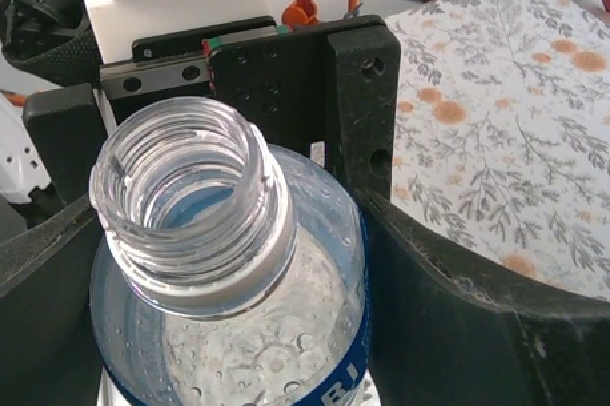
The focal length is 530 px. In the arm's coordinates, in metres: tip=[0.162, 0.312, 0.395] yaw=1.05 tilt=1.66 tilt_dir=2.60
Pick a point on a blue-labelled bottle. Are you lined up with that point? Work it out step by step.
Blue-labelled bottle: pixel (217, 346)
Where the gripper would land if lowered straight down: below the image
Gap right in the image ≈ -0.001 m
Gap up in the image ≈ -0.051 m (measured in the arm's xy plane; from this camera angle, the point appears above the landing spot)
Image right, in the arm's axes = (cos(yaw), sin(yaw)) = (cos(1.05), sin(1.05)) = (0.498, 0.867)
Image up, in the arm's axes = (-sin(yaw), cos(yaw)) = (-0.867, 0.498)
Move = gap right * image right + gap up * image up = -0.001 * (0.498, 0.867) + (-0.051) * (-0.867, 0.498) = (0.044, -0.026) m
Goal = tip + move = (0.162, 0.312) + (0.044, -0.026) = (0.206, 0.286) m
Distance to move = sqrt(0.044^2 + (-0.026)^2) = 0.051 m
Lined up (within 0.02 m)? 0.051 >= 0.02, so no
